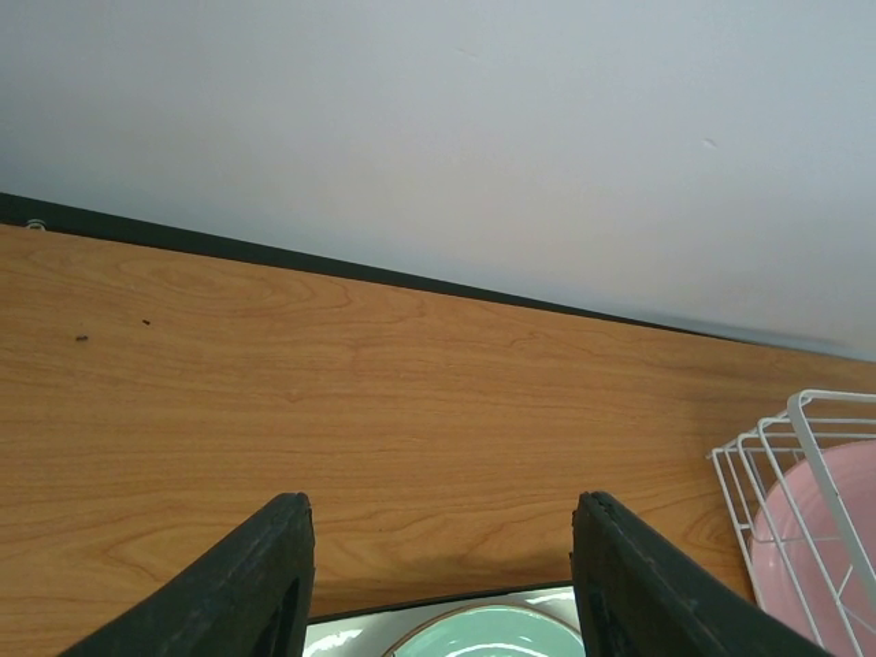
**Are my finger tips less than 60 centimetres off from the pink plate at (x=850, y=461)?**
yes

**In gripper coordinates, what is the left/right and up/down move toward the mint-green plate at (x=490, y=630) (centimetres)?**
right 3.0 centimetres, then down 21.1 centimetres

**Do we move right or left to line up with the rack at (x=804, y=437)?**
right

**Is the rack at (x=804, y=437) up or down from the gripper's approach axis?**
down

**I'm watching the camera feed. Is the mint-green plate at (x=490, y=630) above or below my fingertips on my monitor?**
below

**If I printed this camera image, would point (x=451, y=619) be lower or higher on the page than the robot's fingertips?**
lower

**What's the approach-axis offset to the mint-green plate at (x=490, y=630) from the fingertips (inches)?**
5.2 inches

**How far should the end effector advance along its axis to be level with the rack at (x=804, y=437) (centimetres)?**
23.5 centimetres

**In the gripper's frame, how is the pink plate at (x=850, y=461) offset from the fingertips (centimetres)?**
right 29.7 centimetres, then down 17.5 centimetres, then forward 23.9 centimetres

